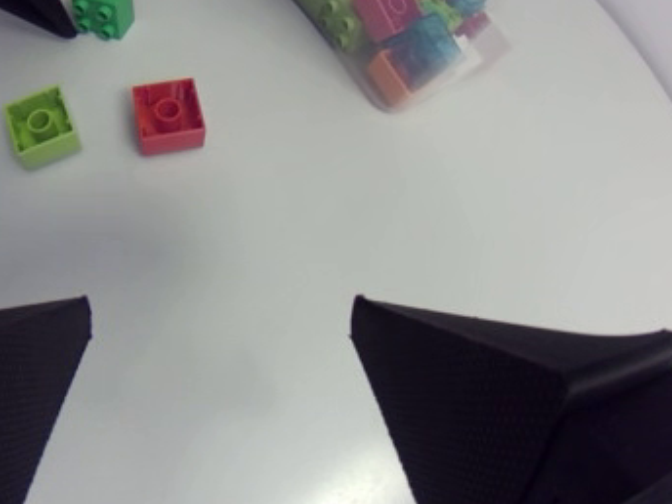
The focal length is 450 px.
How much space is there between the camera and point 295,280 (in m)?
0.218

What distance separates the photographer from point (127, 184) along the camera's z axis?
200mm

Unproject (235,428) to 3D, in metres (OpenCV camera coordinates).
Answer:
(-0.042, 0.083, 0.192)

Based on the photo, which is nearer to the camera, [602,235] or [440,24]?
[440,24]

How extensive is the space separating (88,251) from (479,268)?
0.704 ft

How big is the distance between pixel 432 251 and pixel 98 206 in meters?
0.180

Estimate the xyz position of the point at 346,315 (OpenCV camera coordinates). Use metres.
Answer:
(0.006, 0.032, 0.223)

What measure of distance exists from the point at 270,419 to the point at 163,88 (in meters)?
0.171

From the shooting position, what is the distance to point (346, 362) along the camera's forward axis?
8.56 inches

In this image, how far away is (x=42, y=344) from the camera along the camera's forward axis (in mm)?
79

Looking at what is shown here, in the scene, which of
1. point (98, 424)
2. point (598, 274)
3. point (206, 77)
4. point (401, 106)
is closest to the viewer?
point (98, 424)

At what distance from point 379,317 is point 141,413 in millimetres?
131

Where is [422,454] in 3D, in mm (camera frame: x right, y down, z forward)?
(21, 44, 90)

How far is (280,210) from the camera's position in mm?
224

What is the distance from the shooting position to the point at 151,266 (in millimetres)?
195

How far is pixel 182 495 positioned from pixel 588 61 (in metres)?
0.493

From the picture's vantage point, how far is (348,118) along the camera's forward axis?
0.253 m

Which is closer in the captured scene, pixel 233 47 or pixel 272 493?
pixel 272 493

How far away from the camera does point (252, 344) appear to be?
0.204 metres

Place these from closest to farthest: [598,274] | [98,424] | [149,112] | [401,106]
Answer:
[98,424] < [149,112] < [401,106] < [598,274]

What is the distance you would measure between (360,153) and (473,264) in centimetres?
9.4

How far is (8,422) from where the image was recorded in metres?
0.064

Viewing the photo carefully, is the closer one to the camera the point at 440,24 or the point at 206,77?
the point at 440,24
